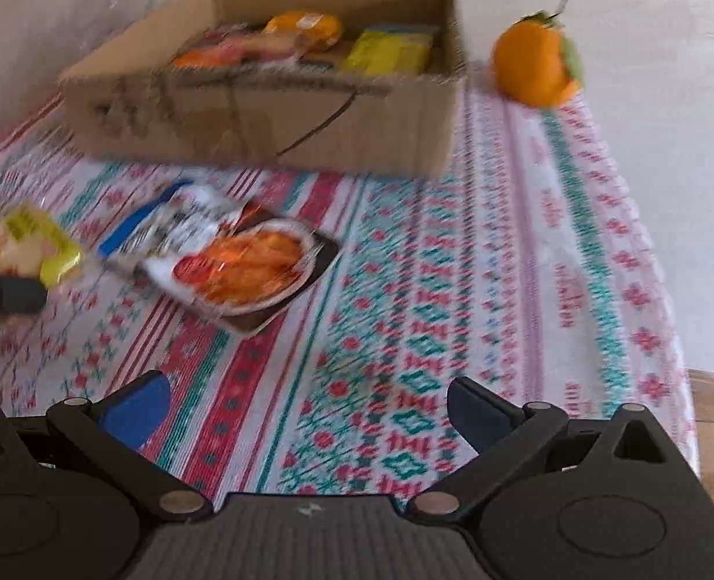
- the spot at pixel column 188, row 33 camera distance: 14 inches
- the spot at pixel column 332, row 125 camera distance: 8 inches
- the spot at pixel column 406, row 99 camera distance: 8 inches
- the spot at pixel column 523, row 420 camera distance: 4 inches
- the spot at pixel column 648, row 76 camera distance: 14 inches
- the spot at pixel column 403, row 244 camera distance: 9 inches
